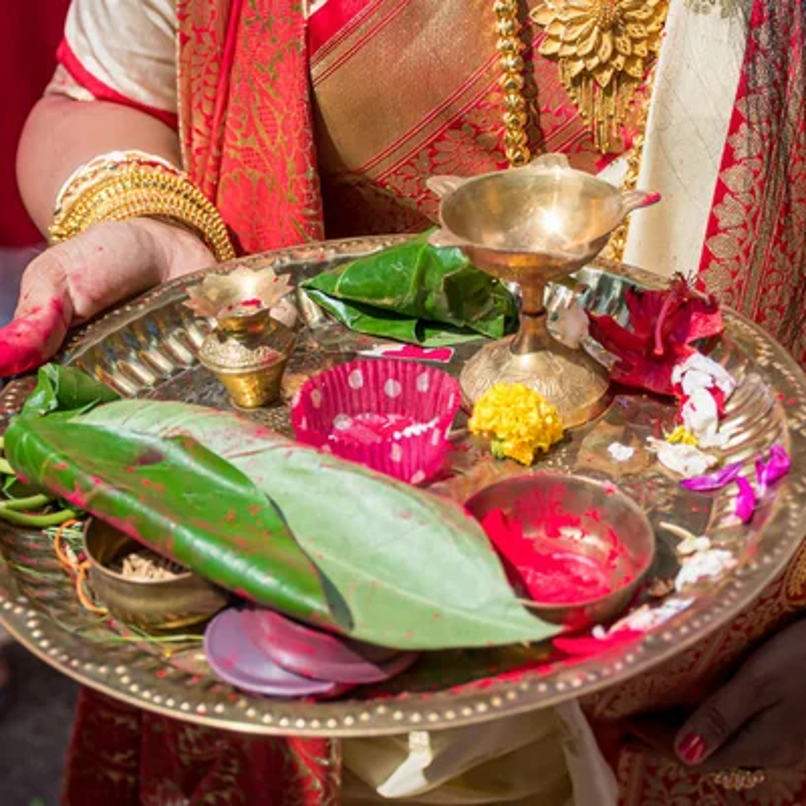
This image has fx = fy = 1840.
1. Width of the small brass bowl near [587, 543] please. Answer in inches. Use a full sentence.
A grasp on the small brass bowl near [587, 543] requires a jaw opening of about 2.8 inches.
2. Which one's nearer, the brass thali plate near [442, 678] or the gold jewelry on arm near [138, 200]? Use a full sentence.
From the camera's viewpoint, the closer of the brass thali plate near [442, 678] and the gold jewelry on arm near [138, 200] is the brass thali plate.
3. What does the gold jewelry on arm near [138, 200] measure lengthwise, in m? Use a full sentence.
The span of the gold jewelry on arm near [138, 200] along its longest direction is 0.083 metres.
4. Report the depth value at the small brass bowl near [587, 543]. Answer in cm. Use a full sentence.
In camera coordinates, the small brass bowl near [587, 543] has a depth of 77.4 centimetres.
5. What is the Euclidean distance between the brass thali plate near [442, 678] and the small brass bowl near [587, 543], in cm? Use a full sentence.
The brass thali plate near [442, 678] and the small brass bowl near [587, 543] sit about 9.9 centimetres from each other.
